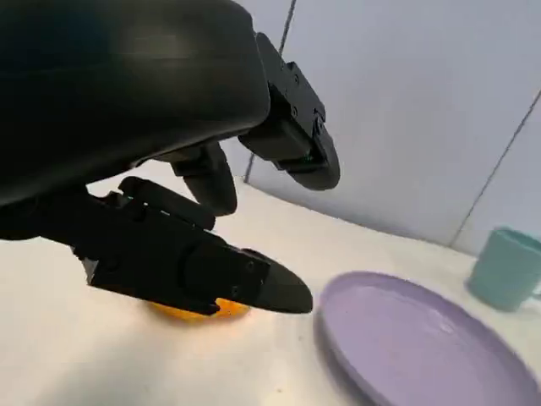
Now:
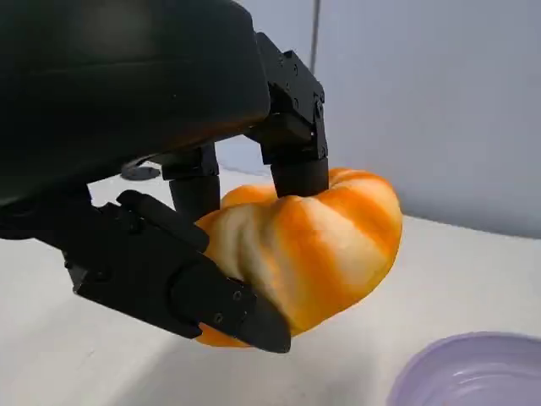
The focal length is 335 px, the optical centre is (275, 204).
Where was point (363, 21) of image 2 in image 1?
[309, 73]
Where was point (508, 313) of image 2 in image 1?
[379, 272]
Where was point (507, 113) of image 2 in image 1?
[389, 151]
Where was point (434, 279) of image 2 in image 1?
[339, 251]
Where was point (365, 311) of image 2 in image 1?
[299, 265]
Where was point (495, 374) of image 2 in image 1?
[372, 294]
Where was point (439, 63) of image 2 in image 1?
[354, 112]
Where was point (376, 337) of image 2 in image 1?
[307, 278]
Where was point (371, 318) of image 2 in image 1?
[303, 268]
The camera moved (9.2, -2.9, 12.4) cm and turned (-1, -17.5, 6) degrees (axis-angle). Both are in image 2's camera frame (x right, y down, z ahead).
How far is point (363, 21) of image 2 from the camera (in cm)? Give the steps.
Match in image 1: (309, 73)
Lens distortion: small
Corrected for the turn = (309, 73) rotated by (1, 17.5, -6) degrees = (404, 47)
Parallax in x = 404 - 363 = 41 px
Pixels from centre = 404 - 275 = 129 px
Depth = (focal length * move right - pixels from centre * move ahead) / parallax = (335 * 9.2 - 129 * 12.4) / 41 = (3082 - 1599.6) / 41 = 1482.4 / 41 = 36.2 cm
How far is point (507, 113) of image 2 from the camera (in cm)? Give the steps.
Match in image 1: (389, 151)
Lens distortion: small
Corrected for the turn = (389, 151) rotated by (1, 17.5, -6) degrees = (513, 116)
Parallax in x = 513 - 507 = 6 px, too small to triangulate
Depth by eye ≈ 36.0 cm
